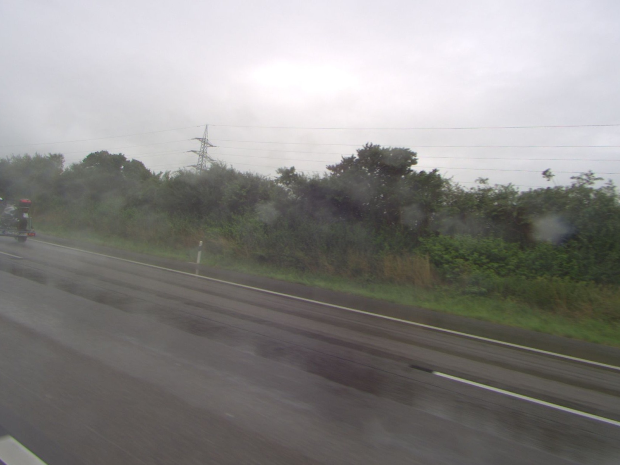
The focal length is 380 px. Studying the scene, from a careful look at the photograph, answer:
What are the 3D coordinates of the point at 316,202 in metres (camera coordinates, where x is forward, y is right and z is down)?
(23.86, 0.40, -1.81)

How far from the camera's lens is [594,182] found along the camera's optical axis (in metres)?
16.7

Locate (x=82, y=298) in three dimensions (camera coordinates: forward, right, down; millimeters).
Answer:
(6718, -4096, 1141)

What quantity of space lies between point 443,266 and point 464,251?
110 centimetres

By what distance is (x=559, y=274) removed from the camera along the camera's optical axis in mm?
15287

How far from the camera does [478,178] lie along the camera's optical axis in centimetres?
1827

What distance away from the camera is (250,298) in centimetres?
949

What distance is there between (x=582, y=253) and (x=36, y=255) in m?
19.8

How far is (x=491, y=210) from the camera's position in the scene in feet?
59.5

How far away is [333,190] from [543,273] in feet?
34.5

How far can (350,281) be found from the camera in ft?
56.8

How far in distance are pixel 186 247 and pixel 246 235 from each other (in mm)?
3794

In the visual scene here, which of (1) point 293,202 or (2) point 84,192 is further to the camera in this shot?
(2) point 84,192

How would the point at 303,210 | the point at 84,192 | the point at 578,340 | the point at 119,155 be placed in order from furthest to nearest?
1. the point at 84,192
2. the point at 119,155
3. the point at 303,210
4. the point at 578,340

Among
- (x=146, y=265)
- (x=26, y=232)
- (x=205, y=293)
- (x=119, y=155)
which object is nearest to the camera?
(x=205, y=293)

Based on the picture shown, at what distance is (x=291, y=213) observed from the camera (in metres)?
23.8

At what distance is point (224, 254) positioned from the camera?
70.0ft

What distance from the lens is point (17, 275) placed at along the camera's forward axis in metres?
14.1

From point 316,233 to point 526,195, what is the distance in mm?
10221

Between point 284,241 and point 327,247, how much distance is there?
2651 mm

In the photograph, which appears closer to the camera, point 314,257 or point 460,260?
point 460,260

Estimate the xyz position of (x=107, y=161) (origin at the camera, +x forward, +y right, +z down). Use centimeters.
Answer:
(3225, -1734, -583)
